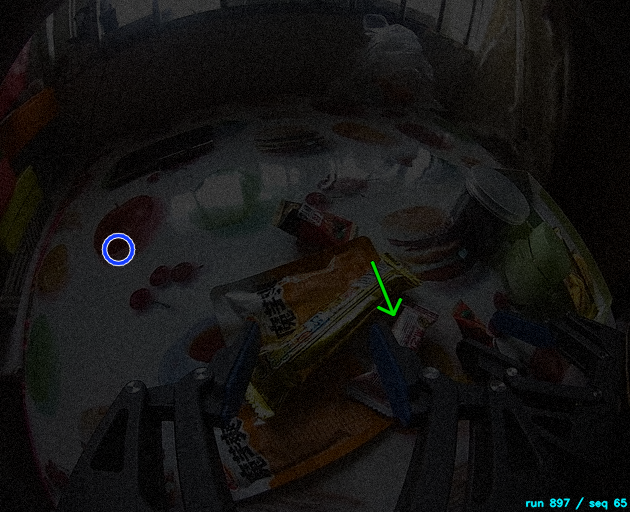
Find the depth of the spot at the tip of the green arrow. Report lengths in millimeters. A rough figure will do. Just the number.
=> 146
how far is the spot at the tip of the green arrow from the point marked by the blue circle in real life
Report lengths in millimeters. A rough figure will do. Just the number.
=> 241
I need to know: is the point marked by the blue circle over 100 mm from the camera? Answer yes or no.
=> yes
